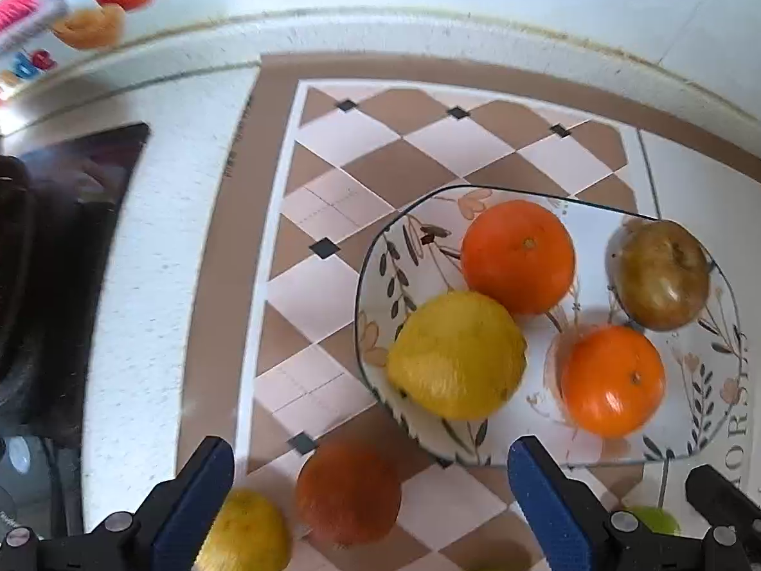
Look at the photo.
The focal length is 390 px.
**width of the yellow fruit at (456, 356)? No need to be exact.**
approx. 59 millimeters

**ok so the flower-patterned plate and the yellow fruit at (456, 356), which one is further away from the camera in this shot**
the flower-patterned plate

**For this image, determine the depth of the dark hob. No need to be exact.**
approx. 253 millimeters

